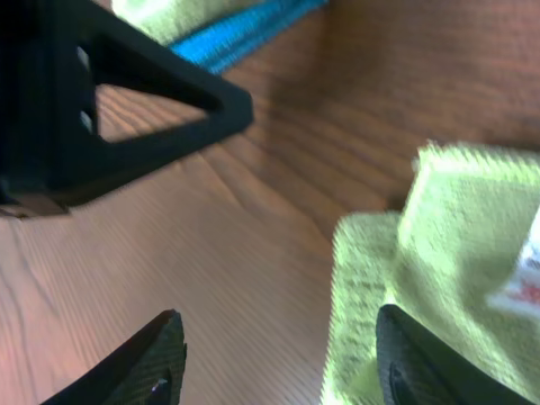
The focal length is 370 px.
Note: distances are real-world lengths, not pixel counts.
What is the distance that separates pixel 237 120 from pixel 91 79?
0.053 meters

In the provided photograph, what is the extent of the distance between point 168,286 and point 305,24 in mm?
193

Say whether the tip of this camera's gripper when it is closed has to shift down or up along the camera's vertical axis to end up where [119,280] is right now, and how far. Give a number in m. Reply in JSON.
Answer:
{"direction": "down", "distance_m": 0.027}

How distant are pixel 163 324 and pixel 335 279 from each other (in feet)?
0.236

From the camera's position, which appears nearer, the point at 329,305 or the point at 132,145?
the point at 132,145

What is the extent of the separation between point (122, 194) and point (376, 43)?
0.240 metres

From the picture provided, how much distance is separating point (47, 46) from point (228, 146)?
0.148 metres

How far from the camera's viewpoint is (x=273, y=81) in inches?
9.13

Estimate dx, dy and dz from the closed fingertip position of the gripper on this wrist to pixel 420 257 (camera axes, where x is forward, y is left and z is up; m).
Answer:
(0.020, -0.047, 0.017)

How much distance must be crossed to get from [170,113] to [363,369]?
249mm

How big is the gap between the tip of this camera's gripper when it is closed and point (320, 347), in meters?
0.083

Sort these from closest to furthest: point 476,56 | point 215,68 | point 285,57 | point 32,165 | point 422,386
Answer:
point 422,386
point 32,165
point 476,56
point 285,57
point 215,68

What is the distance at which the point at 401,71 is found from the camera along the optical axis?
0.177 m

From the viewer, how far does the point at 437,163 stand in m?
0.110

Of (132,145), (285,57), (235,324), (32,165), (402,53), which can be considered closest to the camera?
(32,165)

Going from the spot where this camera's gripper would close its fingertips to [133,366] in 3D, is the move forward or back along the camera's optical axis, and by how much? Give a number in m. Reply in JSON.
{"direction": "back", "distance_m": 0.030}

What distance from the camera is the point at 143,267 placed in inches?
10.72

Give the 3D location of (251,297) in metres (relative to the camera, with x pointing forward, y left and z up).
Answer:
(0.201, 0.010, -0.052)

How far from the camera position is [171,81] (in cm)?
13.4

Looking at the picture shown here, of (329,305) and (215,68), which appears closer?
(329,305)

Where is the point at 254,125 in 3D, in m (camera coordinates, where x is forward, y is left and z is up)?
(0.233, 0.010, 0.049)

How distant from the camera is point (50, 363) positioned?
328 mm

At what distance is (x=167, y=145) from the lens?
0.124 metres

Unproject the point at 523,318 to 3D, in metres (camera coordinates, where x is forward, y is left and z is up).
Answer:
(0.100, -0.071, -0.032)

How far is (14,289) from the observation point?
0.429m

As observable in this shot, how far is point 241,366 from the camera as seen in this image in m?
0.194
